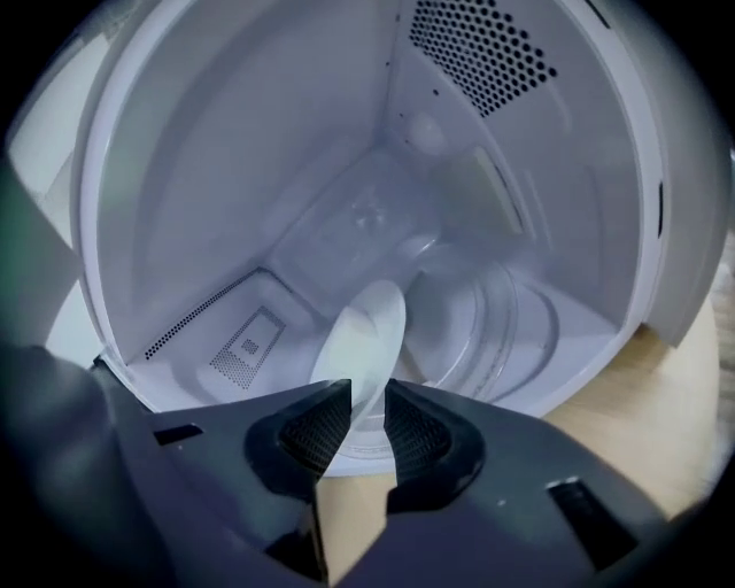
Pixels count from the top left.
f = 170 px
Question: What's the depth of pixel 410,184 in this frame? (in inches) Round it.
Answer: Around 9 inches

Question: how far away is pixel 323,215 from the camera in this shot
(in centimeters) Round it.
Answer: Around 27 centimeters

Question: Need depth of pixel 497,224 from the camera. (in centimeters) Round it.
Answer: Around 11 centimeters

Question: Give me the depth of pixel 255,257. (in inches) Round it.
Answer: Around 10 inches

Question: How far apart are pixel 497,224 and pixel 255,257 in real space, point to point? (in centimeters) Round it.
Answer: Around 31 centimeters

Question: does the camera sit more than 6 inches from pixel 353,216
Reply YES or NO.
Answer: YES

